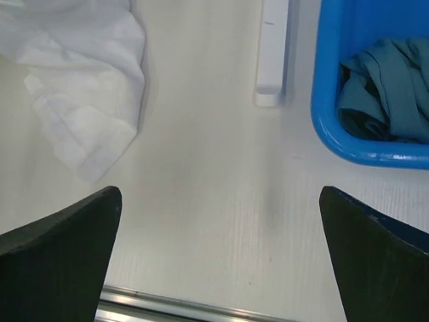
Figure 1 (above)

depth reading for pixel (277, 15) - 37.3 centimetres
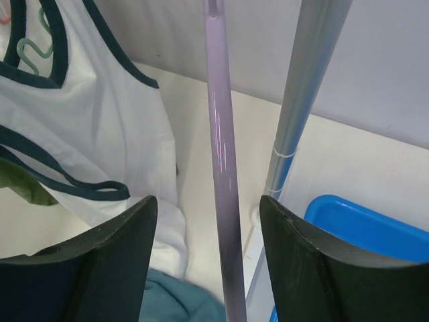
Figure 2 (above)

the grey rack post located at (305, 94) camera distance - 15.2 centimetres
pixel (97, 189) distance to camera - 37.7 centimetres
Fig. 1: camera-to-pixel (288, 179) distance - 37.0 centimetres
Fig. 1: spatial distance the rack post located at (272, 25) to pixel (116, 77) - 19.8 centimetres
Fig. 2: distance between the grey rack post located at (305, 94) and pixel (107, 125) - 34.1 centimetres
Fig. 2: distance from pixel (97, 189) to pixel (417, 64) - 56.0 centimetres
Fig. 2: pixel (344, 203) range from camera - 45.0 centimetres
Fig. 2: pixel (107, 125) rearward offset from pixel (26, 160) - 13.4 centimetres
